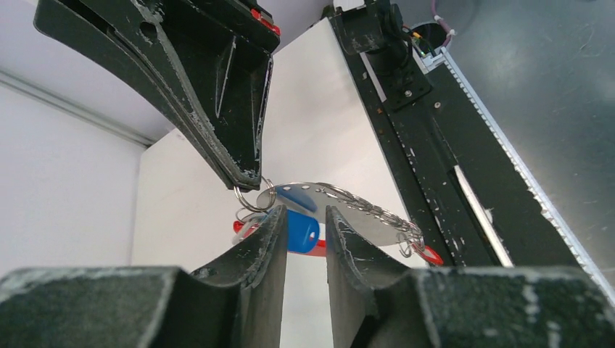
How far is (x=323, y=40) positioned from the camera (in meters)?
0.70

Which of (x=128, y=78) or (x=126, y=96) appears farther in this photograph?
(x=126, y=96)

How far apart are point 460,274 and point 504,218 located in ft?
1.38

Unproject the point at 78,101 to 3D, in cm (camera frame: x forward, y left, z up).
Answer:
(84.6, 63.2, 20.2)

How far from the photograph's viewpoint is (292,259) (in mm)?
542

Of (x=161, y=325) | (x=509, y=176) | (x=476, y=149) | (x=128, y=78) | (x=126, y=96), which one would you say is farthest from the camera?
(x=126, y=96)

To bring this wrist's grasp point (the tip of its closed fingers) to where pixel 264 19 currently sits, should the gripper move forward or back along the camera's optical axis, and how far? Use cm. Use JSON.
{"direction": "forward", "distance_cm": 2.1}

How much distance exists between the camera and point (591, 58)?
0.40 meters

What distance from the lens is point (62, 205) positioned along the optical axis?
2.413 feet

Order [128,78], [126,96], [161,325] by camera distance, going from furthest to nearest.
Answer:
[126,96]
[128,78]
[161,325]

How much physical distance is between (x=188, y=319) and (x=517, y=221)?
1.427 feet

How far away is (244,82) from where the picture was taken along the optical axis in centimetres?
17.4

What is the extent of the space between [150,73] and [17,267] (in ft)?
2.41

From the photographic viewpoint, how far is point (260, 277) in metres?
0.07

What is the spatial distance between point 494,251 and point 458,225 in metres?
0.05

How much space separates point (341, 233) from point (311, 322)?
1.412 ft

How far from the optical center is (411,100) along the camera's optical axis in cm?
51.0

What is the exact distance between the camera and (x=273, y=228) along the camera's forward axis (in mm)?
112

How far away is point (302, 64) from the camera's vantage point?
712mm

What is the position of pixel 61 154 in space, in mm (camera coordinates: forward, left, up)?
(782, 629, 52)

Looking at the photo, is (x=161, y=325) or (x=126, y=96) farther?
(x=126, y=96)

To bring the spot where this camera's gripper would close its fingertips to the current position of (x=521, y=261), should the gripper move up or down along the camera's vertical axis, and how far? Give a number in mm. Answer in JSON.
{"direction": "down", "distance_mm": 83}

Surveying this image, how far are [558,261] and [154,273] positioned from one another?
0.43m

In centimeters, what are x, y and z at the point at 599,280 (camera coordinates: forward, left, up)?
(32.1, -30.1, -11.0)

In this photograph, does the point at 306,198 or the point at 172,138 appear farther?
the point at 172,138

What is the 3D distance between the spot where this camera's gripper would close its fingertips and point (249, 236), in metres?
0.05

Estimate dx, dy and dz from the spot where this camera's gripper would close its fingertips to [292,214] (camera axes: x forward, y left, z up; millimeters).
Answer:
(23, 8, -4)
